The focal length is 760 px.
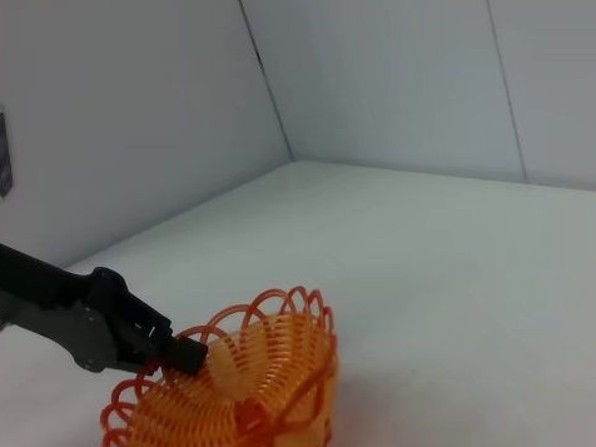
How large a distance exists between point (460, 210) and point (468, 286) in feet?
0.47

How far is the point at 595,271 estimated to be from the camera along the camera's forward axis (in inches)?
18.60

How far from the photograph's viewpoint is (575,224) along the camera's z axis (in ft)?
1.78

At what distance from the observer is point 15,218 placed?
83.8 cm

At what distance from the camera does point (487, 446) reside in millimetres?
352

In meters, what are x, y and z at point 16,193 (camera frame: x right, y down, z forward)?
(-0.304, -0.032, 0.834)

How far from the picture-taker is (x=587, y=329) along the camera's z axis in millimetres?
414

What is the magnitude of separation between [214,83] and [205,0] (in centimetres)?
9.5

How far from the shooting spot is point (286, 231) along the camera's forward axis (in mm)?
736

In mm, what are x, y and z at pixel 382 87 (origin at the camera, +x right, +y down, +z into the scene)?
(84, -136, 755)

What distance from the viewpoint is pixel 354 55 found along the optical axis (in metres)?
0.77

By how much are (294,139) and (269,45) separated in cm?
12.1

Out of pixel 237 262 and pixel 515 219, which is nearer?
pixel 515 219

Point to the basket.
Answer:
(233,431)

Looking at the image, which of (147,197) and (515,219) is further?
(147,197)

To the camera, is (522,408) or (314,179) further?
(314,179)

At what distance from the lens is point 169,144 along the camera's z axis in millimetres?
907

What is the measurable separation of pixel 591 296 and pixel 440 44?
292mm
